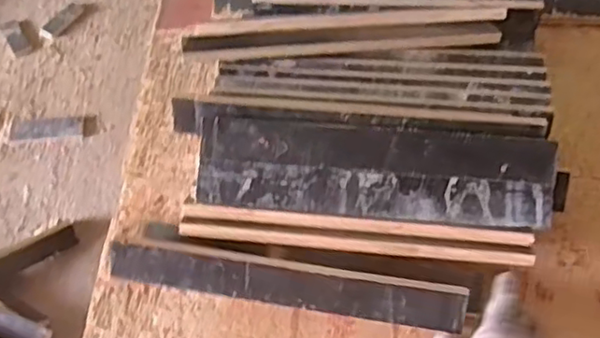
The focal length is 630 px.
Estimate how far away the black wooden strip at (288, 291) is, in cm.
65.6
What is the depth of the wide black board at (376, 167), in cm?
67.0
